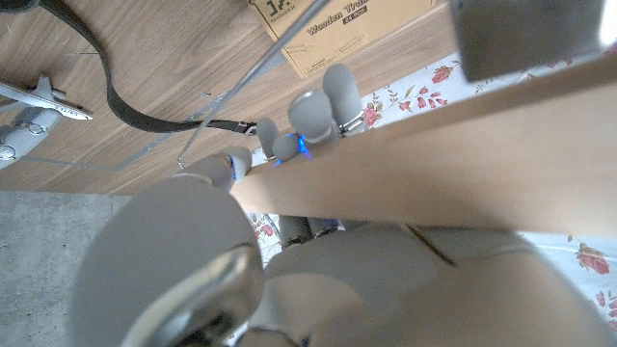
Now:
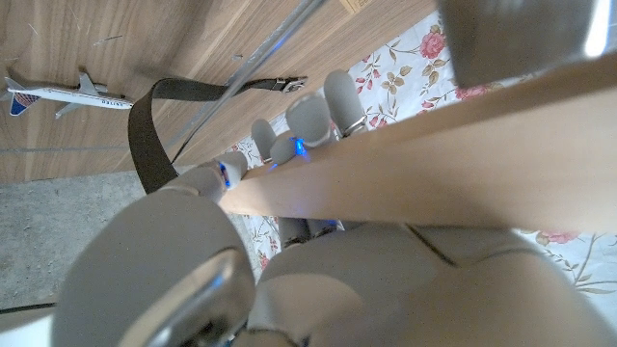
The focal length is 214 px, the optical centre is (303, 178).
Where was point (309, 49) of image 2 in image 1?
[271, 101]
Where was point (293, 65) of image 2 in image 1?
[256, 112]
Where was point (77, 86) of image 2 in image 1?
[32, 87]
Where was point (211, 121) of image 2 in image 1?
[170, 151]
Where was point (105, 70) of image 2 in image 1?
[69, 79]
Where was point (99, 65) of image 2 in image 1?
[65, 73]
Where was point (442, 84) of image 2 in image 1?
hidden
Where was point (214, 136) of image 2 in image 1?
[170, 167]
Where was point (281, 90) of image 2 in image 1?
[244, 132]
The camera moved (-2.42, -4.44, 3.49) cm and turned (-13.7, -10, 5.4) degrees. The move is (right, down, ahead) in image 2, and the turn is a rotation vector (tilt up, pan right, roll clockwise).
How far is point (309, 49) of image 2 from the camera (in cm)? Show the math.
Match in image 1: (271, 101)
Lens distortion: small, but non-square pixels can throw off triangulation
Depth ~ 43.3 cm
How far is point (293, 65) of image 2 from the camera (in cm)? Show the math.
Match in image 1: (256, 112)
Lens distortion: small, but non-square pixels can throw off triangulation
Depth ~ 46.7 cm
